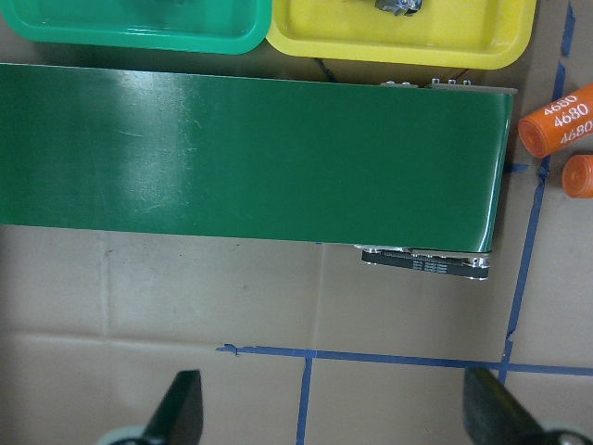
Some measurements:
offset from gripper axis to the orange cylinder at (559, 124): right 25 centimetres / up 13 centimetres
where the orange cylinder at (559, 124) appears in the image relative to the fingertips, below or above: above
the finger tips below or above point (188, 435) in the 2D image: above
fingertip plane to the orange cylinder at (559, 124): 27 centimetres
